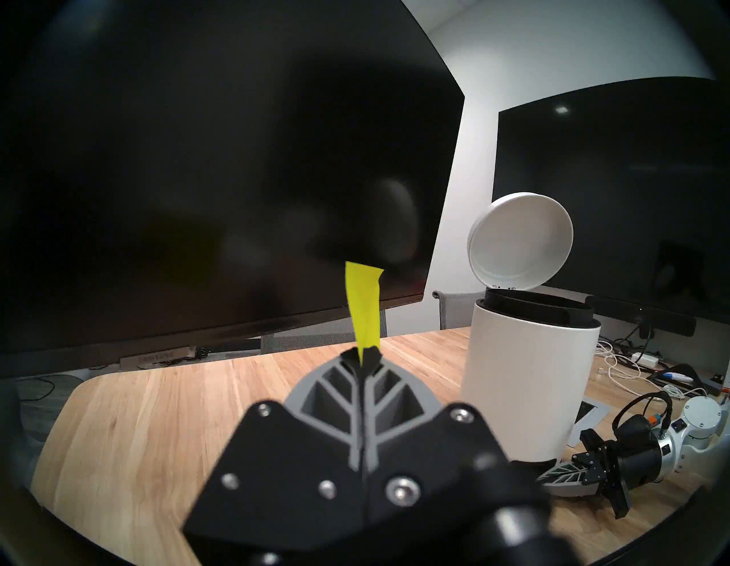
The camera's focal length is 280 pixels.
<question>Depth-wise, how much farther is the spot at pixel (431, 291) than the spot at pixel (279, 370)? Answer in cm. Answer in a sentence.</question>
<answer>Compared with the spot at pixel (279, 370), the spot at pixel (431, 291) is farther from the lens by 145.5 centimetres.</answer>
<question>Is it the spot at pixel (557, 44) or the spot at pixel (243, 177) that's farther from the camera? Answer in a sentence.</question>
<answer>Ranking the spot at pixel (557, 44) and the spot at pixel (243, 177) by depth, the farther comes out as the spot at pixel (557, 44).</answer>
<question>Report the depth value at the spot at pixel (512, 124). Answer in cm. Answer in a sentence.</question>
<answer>The distance from the camera to the spot at pixel (512, 124) is 137.3 centimetres.</answer>
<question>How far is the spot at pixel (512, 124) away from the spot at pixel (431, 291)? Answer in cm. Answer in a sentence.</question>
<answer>A straight line from the spot at pixel (512, 124) to the spot at pixel (431, 291) would be 119.2 centimetres long.</answer>
